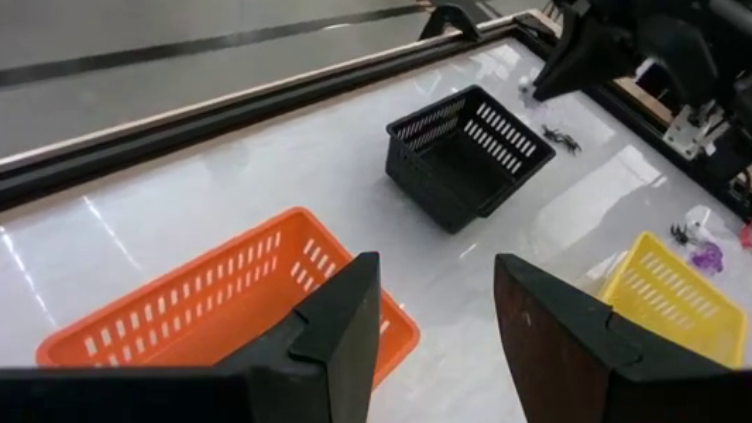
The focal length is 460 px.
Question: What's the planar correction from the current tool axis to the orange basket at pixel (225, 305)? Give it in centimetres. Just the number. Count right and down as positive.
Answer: (-11.8, 10.7)

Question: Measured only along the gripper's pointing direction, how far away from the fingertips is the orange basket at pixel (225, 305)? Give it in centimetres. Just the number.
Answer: 14.6

